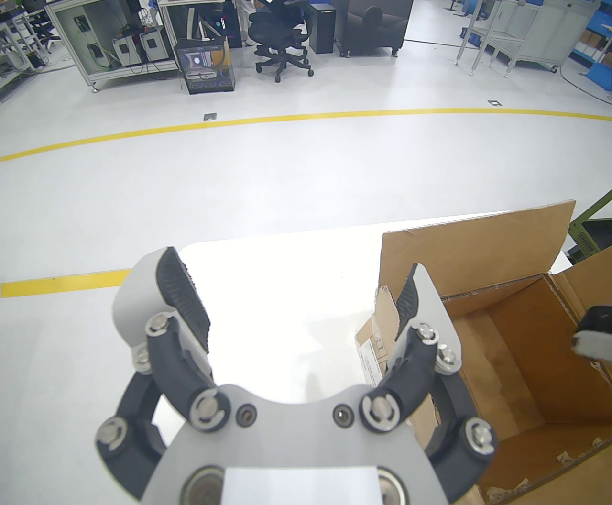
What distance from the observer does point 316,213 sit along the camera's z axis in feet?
4.711

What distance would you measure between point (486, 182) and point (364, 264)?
171.6 cm

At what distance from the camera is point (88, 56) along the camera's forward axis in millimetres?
2203

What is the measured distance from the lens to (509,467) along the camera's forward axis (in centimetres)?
25.5

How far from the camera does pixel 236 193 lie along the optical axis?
60.22 inches

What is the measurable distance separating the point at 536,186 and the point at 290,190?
1.854 meters

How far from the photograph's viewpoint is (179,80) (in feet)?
8.169

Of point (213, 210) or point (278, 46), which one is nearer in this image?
point (213, 210)

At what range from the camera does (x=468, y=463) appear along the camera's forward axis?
0.206ft

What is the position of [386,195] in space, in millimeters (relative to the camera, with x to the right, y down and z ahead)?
(598, -400, 1517)

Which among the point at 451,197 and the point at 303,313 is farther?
the point at 451,197

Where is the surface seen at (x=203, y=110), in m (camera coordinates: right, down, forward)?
(-0.895, -1.383, 2.110)

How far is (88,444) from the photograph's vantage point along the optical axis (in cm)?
80.2

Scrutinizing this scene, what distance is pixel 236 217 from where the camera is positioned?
1419 mm

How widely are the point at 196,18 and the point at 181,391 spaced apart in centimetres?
321.7

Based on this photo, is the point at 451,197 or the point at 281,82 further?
the point at 281,82

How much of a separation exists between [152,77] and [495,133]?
373.5 centimetres
